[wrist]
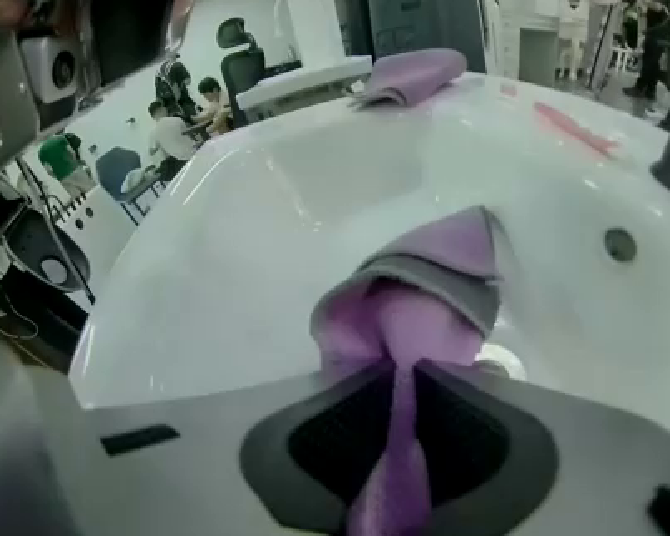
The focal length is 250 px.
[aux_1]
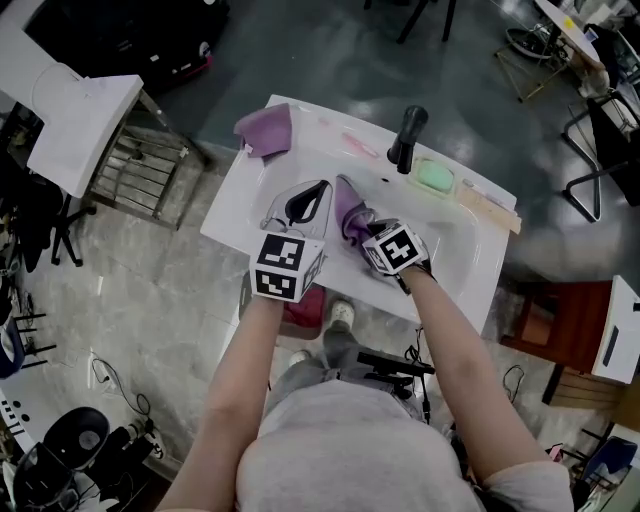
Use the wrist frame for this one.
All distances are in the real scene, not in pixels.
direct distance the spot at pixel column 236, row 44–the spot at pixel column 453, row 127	167 cm
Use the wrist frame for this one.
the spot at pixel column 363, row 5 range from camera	111 cm
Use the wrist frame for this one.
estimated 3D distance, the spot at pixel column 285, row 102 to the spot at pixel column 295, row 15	89 cm
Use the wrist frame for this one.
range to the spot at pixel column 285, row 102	78 cm
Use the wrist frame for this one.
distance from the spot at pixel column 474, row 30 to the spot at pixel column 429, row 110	124 cm
